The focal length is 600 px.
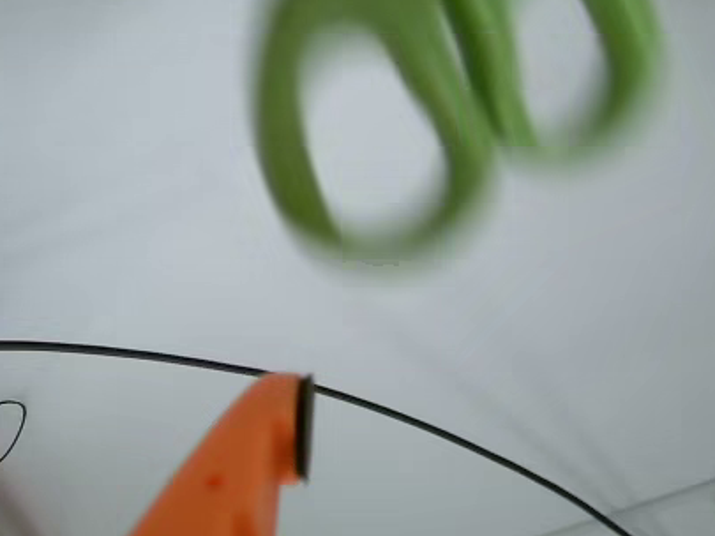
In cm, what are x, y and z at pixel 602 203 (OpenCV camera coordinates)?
(15.5, -4.1, 37.7)

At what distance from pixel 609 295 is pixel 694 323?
2.03 inches

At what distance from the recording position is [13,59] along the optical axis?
9.27 inches

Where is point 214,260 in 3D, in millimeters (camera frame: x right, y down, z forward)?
(-124, -7, 521)

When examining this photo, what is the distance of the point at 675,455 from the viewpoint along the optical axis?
0.419 m

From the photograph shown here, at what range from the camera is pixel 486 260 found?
1.387 ft

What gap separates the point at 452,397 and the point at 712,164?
0.806 feet

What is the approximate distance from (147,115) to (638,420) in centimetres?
37.9

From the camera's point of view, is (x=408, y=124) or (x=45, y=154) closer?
(x=45, y=154)

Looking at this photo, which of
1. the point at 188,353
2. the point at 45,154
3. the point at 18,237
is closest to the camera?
the point at 45,154

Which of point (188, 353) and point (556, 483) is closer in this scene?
point (556, 483)

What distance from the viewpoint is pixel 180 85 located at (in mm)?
348

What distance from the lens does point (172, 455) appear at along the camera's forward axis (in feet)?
2.142

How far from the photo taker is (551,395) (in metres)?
0.439

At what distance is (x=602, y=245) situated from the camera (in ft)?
1.266

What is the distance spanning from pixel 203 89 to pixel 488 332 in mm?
259

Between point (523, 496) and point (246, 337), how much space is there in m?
0.266

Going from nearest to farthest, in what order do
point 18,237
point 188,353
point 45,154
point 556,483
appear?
point 45,154 → point 18,237 → point 556,483 → point 188,353

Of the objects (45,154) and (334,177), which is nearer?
(45,154)

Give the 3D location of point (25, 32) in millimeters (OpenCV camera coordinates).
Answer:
(-126, -90, 228)

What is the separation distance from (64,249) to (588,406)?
0.401 metres

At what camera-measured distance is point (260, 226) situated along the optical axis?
49.0 cm

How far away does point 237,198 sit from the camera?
48.7cm
